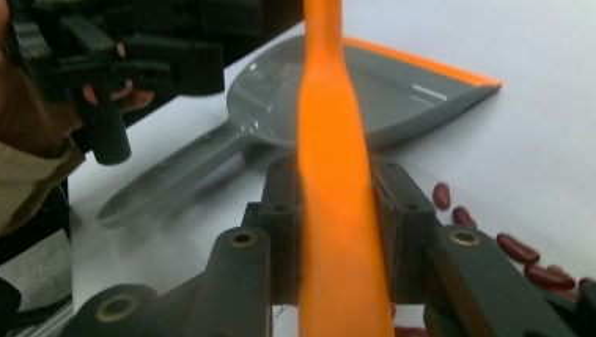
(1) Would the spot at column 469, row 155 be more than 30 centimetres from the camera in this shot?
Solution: No.
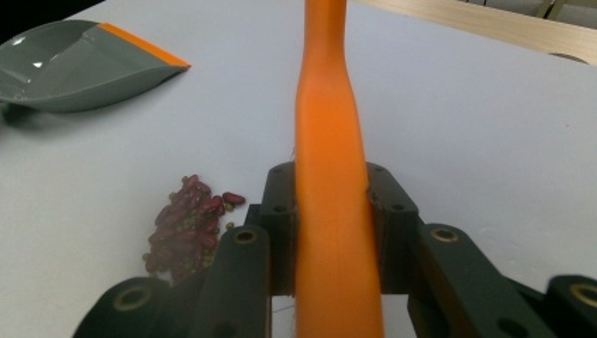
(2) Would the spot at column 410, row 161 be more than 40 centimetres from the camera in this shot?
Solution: No.
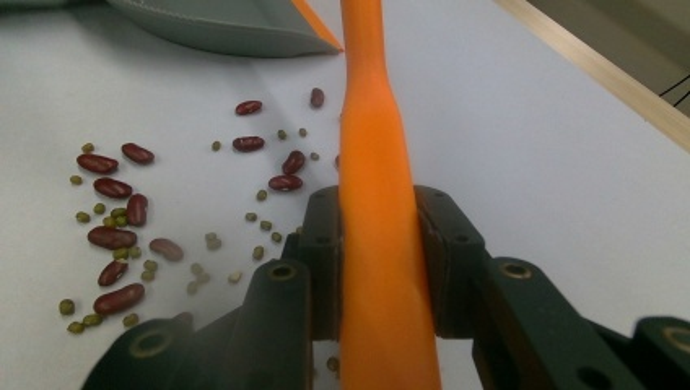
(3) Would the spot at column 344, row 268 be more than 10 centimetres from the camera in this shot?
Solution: No.
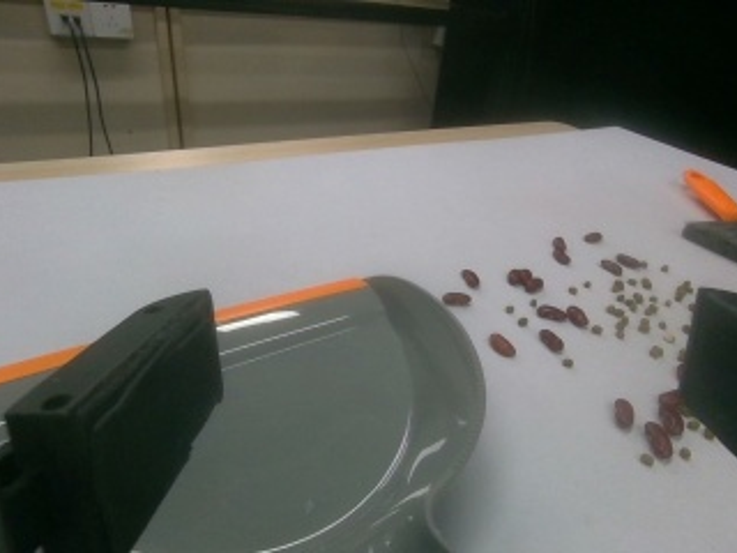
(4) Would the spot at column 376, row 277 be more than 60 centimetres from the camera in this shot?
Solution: No.
